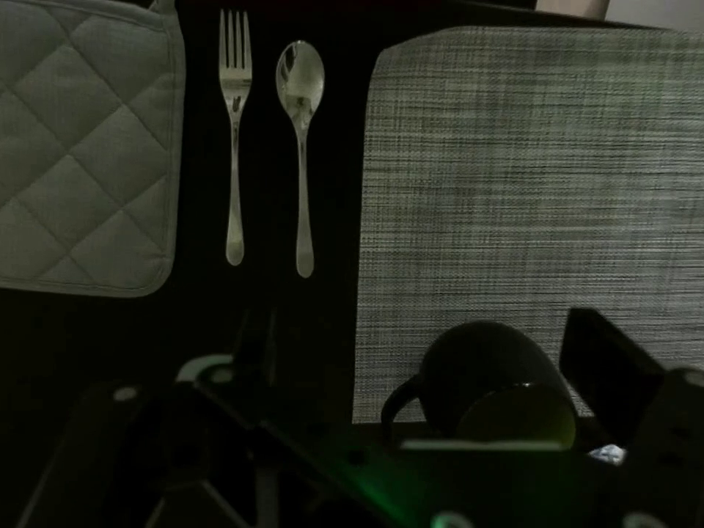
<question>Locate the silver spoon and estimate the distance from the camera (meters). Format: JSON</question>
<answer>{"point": [303, 161], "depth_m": 0.394}</answer>
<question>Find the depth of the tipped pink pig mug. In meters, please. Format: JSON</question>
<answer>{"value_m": null}</answer>
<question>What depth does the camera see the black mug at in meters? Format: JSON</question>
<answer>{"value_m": 0.380}</answer>
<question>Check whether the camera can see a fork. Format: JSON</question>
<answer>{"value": true}</answer>
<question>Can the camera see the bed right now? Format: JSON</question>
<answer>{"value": false}</answer>
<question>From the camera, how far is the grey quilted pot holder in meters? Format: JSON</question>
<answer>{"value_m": 0.363}</answer>
